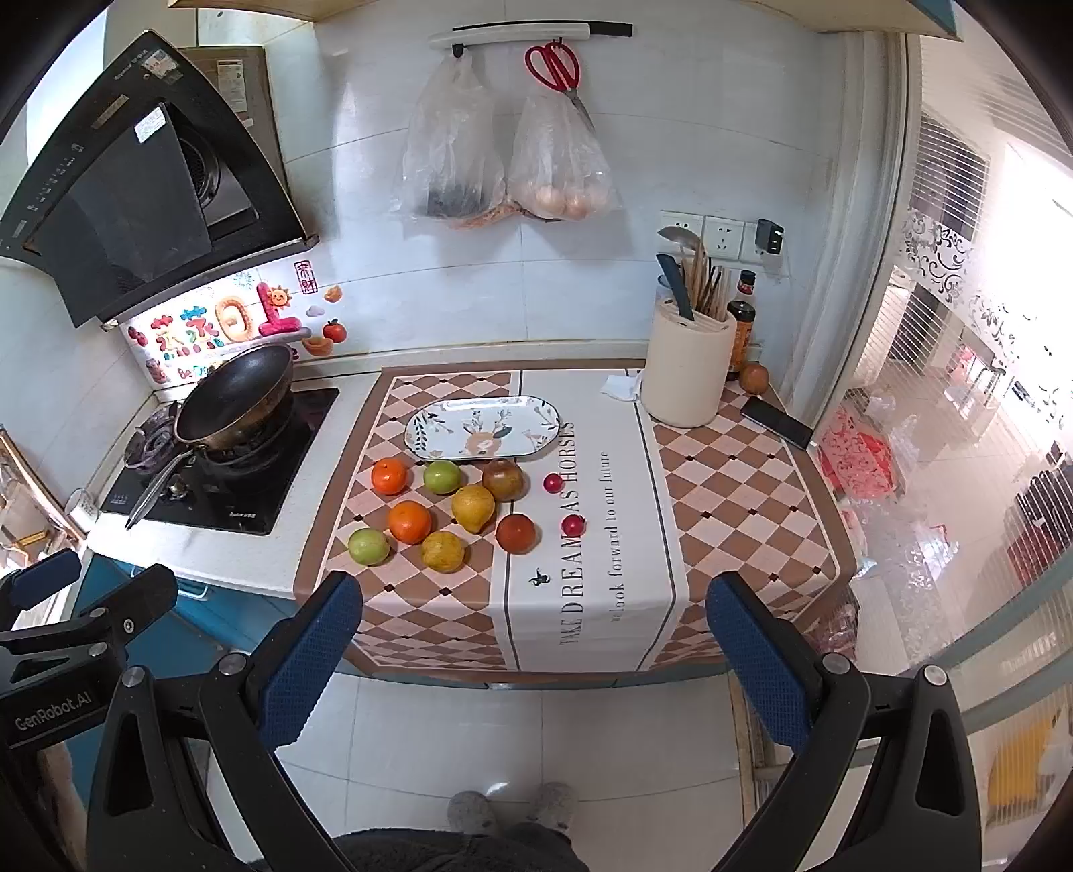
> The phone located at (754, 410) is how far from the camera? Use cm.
74.4
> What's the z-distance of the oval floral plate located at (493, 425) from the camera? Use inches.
29.5
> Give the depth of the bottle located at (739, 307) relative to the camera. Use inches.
27.9
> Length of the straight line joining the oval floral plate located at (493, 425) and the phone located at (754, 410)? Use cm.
51.7
